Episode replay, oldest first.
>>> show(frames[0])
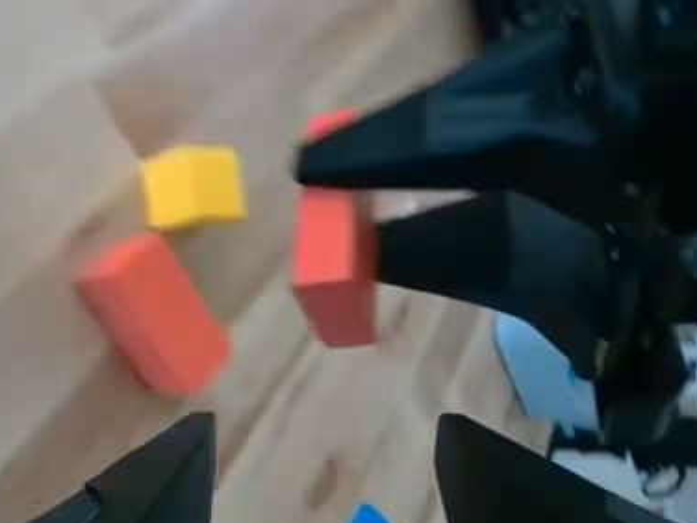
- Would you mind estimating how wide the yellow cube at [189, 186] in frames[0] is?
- 44 mm
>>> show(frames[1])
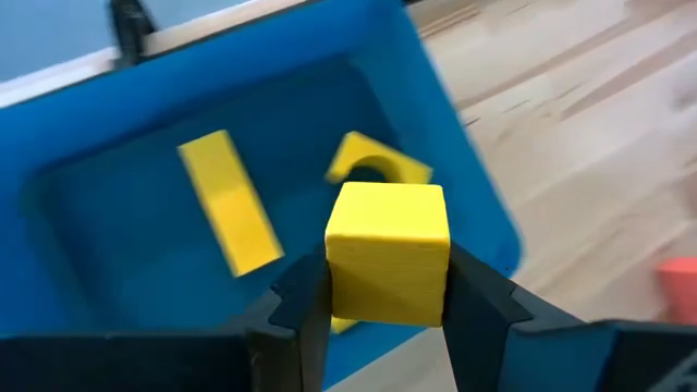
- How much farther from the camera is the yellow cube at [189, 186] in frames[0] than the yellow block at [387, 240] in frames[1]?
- 162 mm
